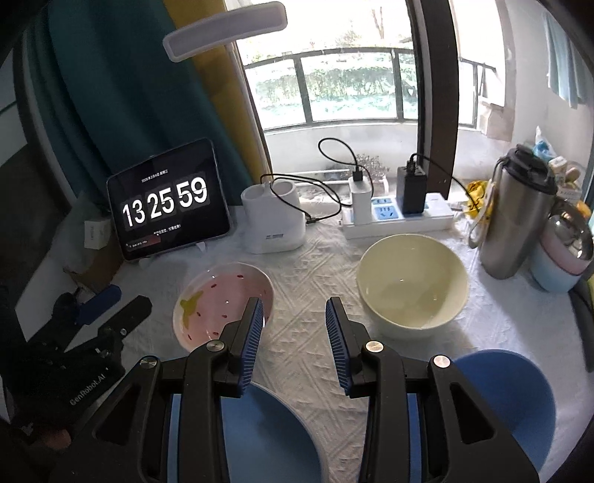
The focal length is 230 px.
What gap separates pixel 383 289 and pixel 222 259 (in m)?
0.24

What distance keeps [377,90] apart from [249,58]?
40.68 inches

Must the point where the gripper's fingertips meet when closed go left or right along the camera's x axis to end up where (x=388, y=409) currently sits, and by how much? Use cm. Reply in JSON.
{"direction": "right", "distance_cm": 2.6}

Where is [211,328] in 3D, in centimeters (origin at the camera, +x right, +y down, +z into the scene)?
(-10.3, 10.7, 25.8)

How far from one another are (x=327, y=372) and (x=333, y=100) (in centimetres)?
185.3

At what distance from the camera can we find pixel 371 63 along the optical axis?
4.107 feet

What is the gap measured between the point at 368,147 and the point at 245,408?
182.5 centimetres

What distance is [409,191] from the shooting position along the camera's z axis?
291mm

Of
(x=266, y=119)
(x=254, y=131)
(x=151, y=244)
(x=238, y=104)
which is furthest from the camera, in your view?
(x=266, y=119)

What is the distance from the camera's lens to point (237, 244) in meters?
0.37

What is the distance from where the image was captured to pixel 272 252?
0.35m

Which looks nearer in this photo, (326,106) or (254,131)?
(254,131)

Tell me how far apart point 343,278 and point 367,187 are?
127 millimetres

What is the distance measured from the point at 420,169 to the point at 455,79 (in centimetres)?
22.7

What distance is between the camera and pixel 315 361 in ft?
0.71

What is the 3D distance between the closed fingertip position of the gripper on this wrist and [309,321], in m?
0.14

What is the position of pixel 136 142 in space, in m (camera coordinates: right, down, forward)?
(-0.308, -0.197, 0.338)

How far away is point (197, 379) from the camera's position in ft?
0.19

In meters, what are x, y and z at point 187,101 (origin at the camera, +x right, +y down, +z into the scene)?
(-0.167, -0.222, 0.280)

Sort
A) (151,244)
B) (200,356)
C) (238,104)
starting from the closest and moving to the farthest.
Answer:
1. (200,356)
2. (238,104)
3. (151,244)

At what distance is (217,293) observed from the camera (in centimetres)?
27.1

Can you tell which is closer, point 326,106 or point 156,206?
point 156,206

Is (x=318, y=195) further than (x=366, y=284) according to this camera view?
Yes

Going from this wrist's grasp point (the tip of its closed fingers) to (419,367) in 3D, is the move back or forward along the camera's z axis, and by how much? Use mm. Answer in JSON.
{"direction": "back", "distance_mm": 62}

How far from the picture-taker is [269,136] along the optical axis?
5.770 feet

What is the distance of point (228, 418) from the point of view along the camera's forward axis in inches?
6.74

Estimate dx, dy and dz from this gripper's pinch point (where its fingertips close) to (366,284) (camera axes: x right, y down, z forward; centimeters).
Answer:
(7.5, 0.7, 10.0)
